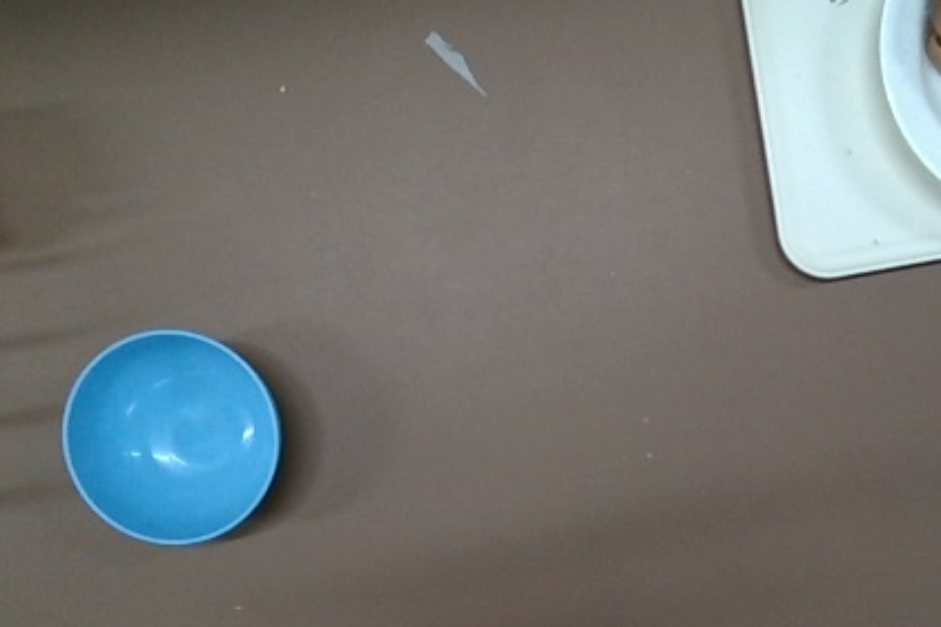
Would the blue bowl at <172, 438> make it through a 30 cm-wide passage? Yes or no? yes
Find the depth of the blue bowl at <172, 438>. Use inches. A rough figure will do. 23
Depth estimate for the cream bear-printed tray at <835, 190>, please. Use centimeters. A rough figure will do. 58
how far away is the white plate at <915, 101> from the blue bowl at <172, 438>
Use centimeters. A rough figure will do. 54
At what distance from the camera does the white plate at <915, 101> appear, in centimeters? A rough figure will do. 57
